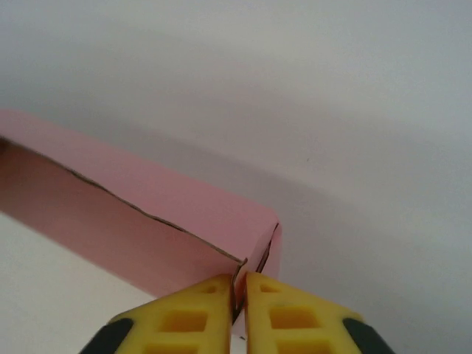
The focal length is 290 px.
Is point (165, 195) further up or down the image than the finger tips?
In the image, point (165, 195) appears further up.
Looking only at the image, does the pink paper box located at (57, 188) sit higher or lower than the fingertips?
The pink paper box located at (57, 188) is higher in the image.
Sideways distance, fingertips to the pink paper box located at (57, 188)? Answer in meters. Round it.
About 0.07m left, I think.
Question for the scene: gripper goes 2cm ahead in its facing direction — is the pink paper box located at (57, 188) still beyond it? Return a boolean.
true
